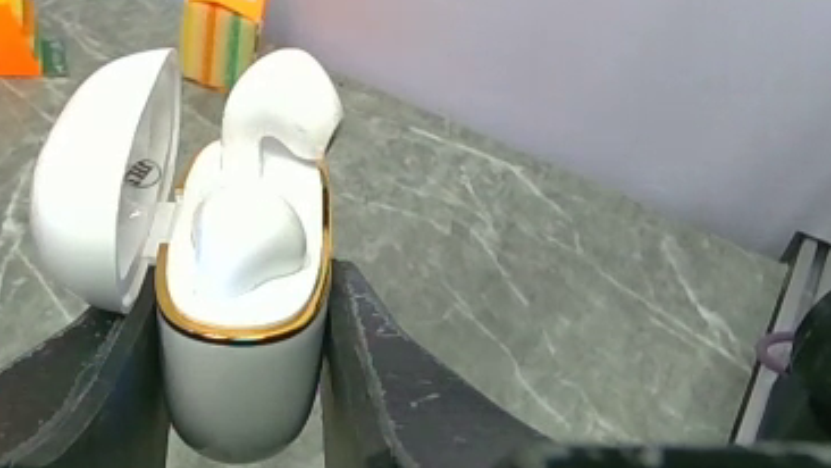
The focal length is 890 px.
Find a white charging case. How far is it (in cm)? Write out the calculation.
Location: (239, 244)
Endpoints: (34, 241), (331, 261)
Size in the image = √((331 − 34)² + (261 − 241)²) = 298 px
True size ≈ 3.8 cm
Distance = focal length × true size / size in the image = 890 × 3.8 / 298 = 11.3 cm
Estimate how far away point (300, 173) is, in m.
0.131
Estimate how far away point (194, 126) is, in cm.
72.1
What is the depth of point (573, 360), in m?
0.546
